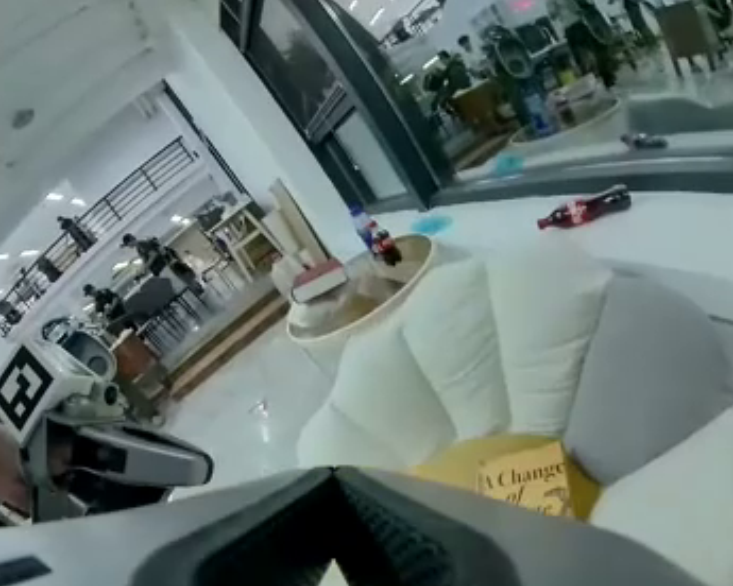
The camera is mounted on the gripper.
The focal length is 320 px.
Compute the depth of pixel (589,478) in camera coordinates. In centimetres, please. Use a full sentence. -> The range from the camera to pixel (589,478) is 43.9 centimetres.
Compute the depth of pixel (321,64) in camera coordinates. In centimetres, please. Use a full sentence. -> The range from the camera to pixel (321,64) is 139.3 centimetres.
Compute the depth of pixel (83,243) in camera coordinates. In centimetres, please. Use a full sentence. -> The range from the camera to pixel (83,243) is 417.5 centimetres.
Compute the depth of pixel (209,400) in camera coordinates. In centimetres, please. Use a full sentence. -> The range from the camera to pixel (209,400) is 202.4 centimetres.
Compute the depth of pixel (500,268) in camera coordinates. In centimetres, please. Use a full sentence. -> The range from the camera to pixel (500,268) is 61.2 centimetres.
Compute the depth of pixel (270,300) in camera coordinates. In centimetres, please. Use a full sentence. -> The range from the camera to pixel (270,300) is 264.9 centimetres.
